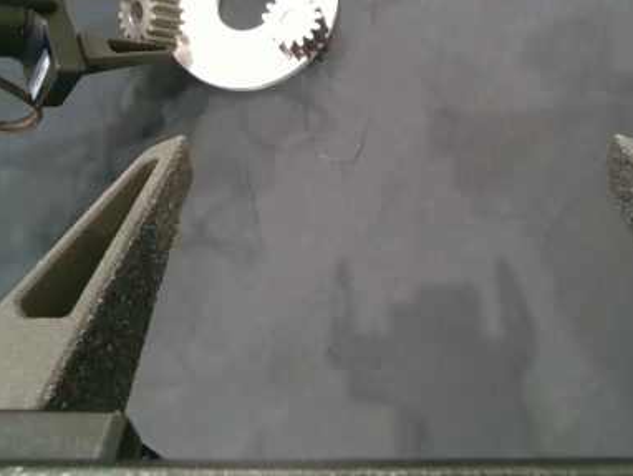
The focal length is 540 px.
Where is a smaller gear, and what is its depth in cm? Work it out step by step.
Position in the image: (295, 20)
Endpoints: (274, 38), (322, 13)
Apparent span = sqrt((322 - 274)**2 + (38 - 13)**2) = 54 px
Actual span ~ 3.8 cm
Distance from the camera = focal length * actual span / apparent span = 540 * 3.8 / 54 = 38.0 cm
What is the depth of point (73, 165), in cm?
41.0
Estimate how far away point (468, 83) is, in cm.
37.1
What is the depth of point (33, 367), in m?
0.070
